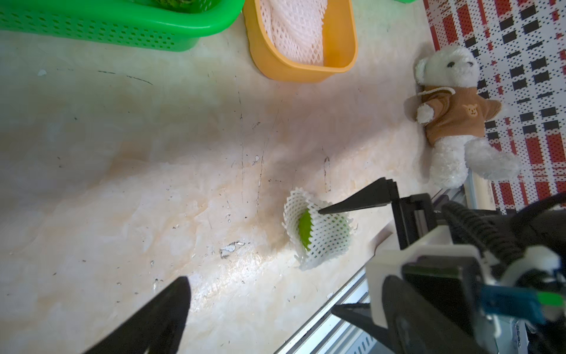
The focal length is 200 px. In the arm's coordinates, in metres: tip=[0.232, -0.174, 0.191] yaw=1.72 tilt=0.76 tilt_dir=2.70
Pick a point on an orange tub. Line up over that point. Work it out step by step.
Orange tub: pixel (278, 68)
Going straight down, the gripper lands at: (218, 236)
Offset right in the image: about 0.058 m
Offset up in the image: about 0.206 m
Image right, in the arm's axes = (cos(yaw), sin(yaw)) = (cos(1.72), sin(1.72)) = (-0.149, 0.989)
Image up, in the arm's axes = (-sin(yaw), cos(yaw)) = (-0.989, -0.149)
Move = offset right * image right + offset up * image up = 0.058 * (-0.149, 0.989) + 0.206 * (-0.989, -0.149) = (-0.212, 0.027) m
Target = tip + move = (0.232, -0.174) + (-0.212, 0.027) = (0.020, -0.147) m
Length of the move = sqrt((-0.212)^2 + 0.027^2) = 0.214 m
Lined up already (within 0.02 m)? 0.214 >= 0.02, so no
